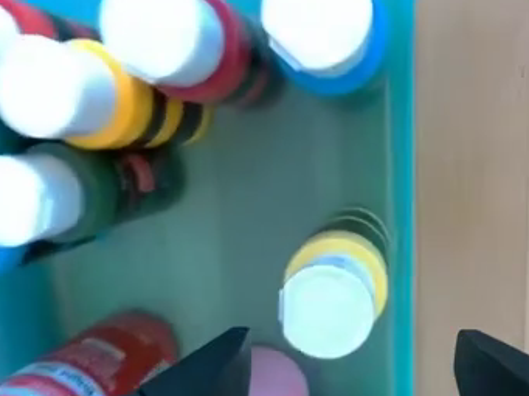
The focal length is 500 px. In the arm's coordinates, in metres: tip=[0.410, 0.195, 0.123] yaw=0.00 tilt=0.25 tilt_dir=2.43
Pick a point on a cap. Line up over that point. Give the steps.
Cap: pixel (162, 25)
Where the gripper would land: (362, 317)
Error right in the picture ~ -0.050 m
Error up in the picture ~ 0.075 m
Picture right, in the arm's axes = (cos(yaw), sin(yaw)) = (cos(0.00), sin(0.00)) = (1.000, 0.000)
Picture up, in the arm's axes = (-sin(yaw), cos(yaw)) = (0.000, 1.000)
Move = error right * picture right + error up * picture up = -0.050 * (1.000, 0.000) + 0.075 * (0.000, 1.000) = (-0.050, 0.075) m
New position = tip + move = (0.410, 0.195) + (-0.050, 0.075) = (0.360, 0.270) m
Length of the move = sqrt((-0.050)**2 + 0.075**2) = 0.090 m
Lined up before the move (within 0.02 m)? 0.090 >= 0.02, so no
